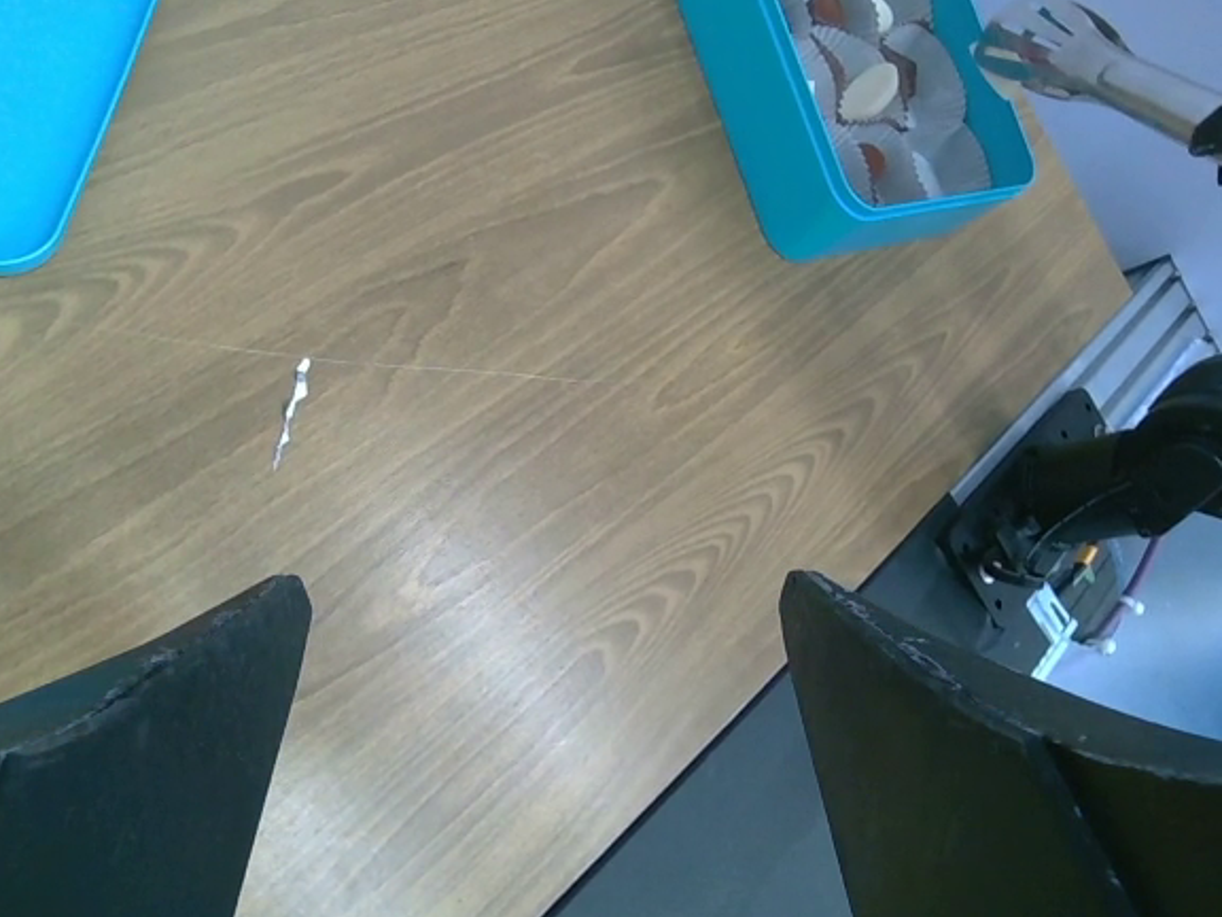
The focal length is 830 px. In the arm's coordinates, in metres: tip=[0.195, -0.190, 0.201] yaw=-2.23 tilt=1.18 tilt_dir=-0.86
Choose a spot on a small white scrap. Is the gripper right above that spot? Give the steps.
Small white scrap: at (304, 366)
Going straight down, the gripper lands at: (326, 652)
Error right in the picture: about -0.016 m
Error up in the picture: about 0.114 m
Picture right, in the arm's axes = (cos(yaw), sin(yaw)) = (cos(-2.23), sin(-2.23)) = (-0.612, -0.790)
Picture up, in the arm's axes = (-sin(yaw), cos(yaw)) = (0.790, -0.612)
Move = error right * picture right + error up * picture up = -0.016 * (-0.612, -0.790) + 0.114 * (0.790, -0.612) = (0.100, -0.057) m
New position = tip + move = (0.195, -0.190) + (0.100, -0.057) = (0.295, -0.247) m
Distance to move = sqrt(0.100^2 + (-0.057)^2) = 0.115 m
Lined up (within 0.02 m)? 0.115 >= 0.02, so no
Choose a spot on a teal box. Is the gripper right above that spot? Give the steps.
Teal box: at (809, 211)
Going straight down, the gripper lands at: (326, 652)
Error right in the picture: about 0.232 m
Error up in the picture: about 0.236 m
Picture right, in the arm's axes = (cos(yaw), sin(yaw)) = (cos(-2.23), sin(-2.23)) = (-0.612, -0.790)
Picture up, in the arm's axes = (-sin(yaw), cos(yaw)) = (0.790, -0.612)
Move = error right * picture right + error up * picture up = 0.232 * (-0.612, -0.790) + 0.236 * (0.790, -0.612) = (0.044, -0.328) m
New position = tip + move = (0.195, -0.190) + (0.044, -0.328) = (0.239, -0.518) m
Distance to move = sqrt(0.044^2 + (-0.328)^2) = 0.331 m
Lined up (within 0.02 m)? 0.331 >= 0.02, so no
